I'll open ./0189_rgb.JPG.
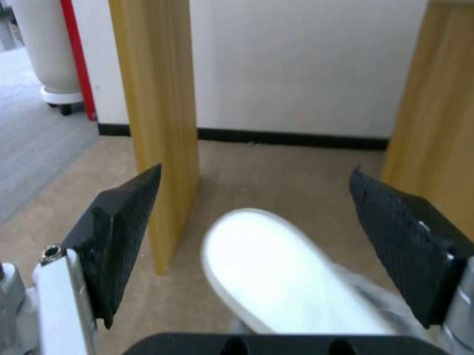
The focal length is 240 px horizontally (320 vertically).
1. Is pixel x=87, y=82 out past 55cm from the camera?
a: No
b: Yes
b
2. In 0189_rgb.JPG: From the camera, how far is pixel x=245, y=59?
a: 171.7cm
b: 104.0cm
b
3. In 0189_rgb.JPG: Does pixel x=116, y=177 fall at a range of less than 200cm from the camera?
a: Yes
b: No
a
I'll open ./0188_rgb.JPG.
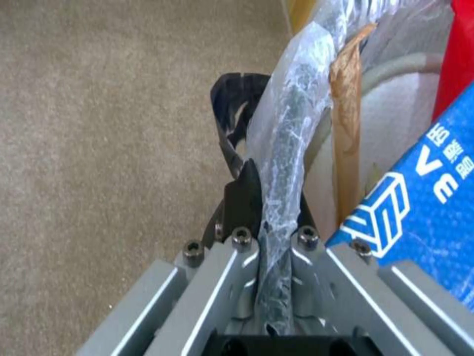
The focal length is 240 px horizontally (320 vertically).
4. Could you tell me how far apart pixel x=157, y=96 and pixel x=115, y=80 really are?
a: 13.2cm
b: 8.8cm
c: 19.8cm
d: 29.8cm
b
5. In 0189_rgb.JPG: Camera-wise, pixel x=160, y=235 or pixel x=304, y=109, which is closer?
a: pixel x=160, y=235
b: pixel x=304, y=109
a
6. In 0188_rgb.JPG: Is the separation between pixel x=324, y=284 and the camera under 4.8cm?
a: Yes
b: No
b
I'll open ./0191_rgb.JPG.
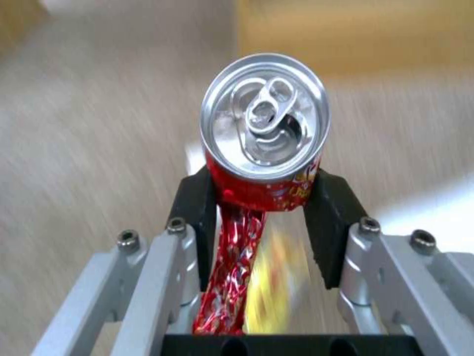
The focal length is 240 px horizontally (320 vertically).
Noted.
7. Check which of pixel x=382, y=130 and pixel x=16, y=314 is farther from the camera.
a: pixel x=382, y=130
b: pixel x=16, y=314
a
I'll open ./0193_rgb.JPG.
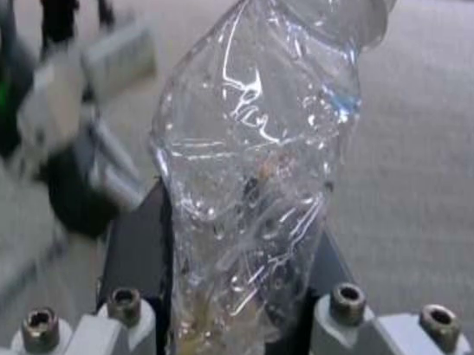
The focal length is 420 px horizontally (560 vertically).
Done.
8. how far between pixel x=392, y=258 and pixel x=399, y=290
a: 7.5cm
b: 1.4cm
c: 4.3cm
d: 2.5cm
a
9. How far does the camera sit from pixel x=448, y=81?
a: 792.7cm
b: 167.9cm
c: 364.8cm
b
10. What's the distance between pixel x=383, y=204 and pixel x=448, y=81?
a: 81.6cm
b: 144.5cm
a
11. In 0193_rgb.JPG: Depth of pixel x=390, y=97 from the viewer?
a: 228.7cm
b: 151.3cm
b
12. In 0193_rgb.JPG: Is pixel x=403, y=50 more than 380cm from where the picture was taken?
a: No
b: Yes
a
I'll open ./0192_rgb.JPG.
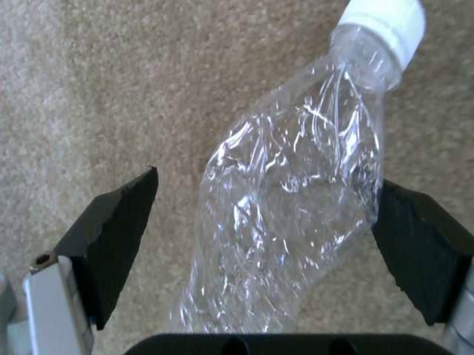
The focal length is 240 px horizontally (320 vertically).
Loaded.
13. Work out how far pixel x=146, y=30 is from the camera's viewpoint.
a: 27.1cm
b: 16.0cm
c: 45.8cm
b
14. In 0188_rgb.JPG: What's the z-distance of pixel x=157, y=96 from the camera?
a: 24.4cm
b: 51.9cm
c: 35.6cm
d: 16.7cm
b
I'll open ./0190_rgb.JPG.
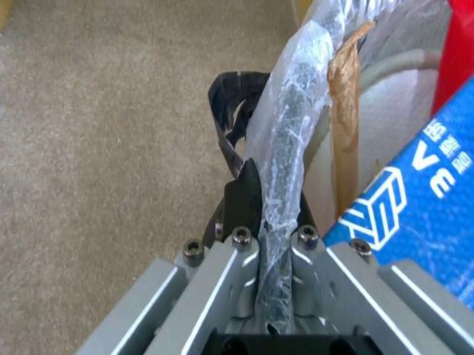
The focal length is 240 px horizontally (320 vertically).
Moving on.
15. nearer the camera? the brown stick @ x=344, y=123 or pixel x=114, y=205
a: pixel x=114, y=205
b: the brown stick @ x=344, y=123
b
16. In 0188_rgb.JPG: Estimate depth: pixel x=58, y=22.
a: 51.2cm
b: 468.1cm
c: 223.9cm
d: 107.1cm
a
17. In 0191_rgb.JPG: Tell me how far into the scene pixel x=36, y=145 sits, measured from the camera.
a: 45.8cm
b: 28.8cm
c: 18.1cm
a
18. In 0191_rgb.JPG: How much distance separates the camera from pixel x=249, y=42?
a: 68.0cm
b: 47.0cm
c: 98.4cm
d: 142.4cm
b
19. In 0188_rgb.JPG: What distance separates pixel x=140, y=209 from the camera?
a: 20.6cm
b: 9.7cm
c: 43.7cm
c
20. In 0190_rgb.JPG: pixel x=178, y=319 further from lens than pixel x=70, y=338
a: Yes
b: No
b
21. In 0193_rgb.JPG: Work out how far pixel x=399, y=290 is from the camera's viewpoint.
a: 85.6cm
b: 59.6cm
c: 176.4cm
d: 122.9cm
a
